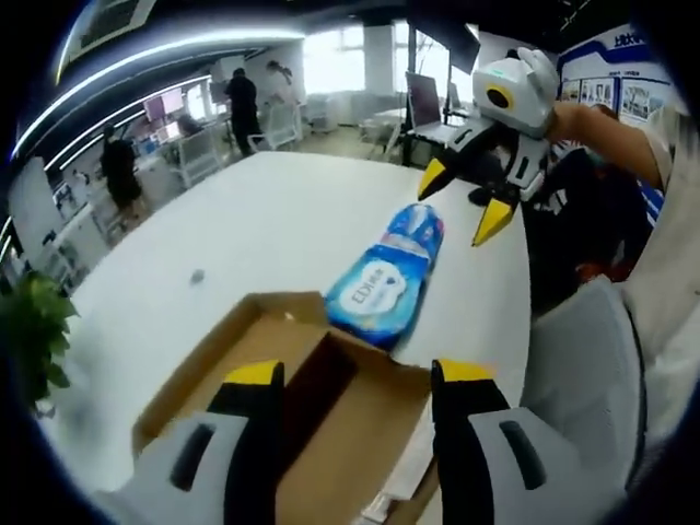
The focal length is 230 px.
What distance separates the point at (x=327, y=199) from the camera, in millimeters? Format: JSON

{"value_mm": 592}

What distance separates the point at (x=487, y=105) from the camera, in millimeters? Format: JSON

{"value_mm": 161}

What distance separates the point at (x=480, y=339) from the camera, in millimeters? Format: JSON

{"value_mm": 292}

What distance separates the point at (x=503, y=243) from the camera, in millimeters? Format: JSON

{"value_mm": 450}

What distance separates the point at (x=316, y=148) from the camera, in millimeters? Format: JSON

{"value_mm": 3443}

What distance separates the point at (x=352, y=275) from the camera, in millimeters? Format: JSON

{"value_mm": 347}

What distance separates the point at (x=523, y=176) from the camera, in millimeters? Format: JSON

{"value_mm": 163}

